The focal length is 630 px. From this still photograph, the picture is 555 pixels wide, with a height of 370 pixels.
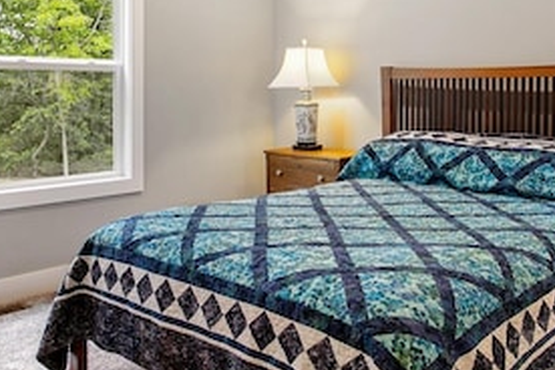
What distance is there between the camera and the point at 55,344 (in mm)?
2426

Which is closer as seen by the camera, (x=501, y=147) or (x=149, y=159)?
(x=501, y=147)

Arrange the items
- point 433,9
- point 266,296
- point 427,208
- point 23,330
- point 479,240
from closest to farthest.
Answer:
1. point 266,296
2. point 479,240
3. point 427,208
4. point 23,330
5. point 433,9

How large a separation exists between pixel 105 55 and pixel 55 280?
1359 mm

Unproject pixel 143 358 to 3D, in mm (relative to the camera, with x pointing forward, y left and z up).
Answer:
(2180, 432, -550)

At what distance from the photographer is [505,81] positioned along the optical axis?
341 cm

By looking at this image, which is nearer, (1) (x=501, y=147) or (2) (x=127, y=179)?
(1) (x=501, y=147)

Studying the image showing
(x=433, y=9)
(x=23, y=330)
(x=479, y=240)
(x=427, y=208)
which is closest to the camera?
(x=479, y=240)

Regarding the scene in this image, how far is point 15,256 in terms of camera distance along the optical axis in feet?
11.8

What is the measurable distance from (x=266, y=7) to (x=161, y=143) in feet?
4.45

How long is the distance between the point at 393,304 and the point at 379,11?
114 inches

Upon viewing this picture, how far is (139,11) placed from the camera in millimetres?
3886

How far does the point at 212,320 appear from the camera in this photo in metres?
1.90

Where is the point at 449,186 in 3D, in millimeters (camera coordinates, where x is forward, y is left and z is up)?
(3060, -828, 6)

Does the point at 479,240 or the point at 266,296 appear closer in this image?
the point at 266,296

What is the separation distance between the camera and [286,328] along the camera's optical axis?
1.68m

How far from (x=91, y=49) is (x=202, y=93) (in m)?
0.82

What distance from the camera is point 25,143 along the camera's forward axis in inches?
143

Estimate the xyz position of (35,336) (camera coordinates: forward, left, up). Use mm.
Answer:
(3080, 1109, -675)

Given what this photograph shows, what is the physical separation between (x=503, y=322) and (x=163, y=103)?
2.88 meters

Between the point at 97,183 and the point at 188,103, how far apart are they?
82 centimetres

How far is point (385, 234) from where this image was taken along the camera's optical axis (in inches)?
85.8

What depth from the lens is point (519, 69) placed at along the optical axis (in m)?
3.34
